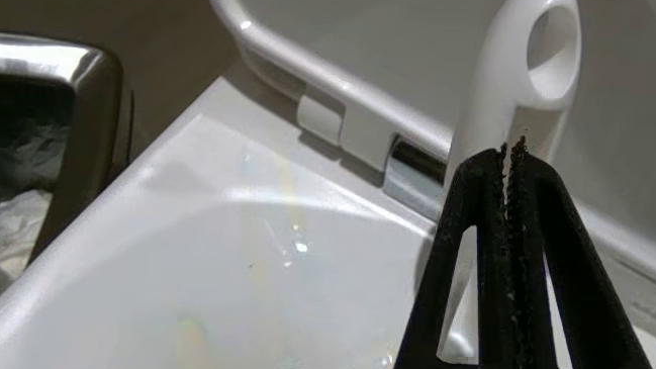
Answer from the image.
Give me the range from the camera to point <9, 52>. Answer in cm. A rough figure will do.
47
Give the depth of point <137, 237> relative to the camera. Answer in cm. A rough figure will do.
25
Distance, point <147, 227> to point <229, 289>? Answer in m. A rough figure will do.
0.04
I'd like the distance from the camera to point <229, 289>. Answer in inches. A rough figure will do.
9
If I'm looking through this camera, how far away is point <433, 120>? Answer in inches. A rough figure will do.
9
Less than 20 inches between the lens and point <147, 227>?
Yes.
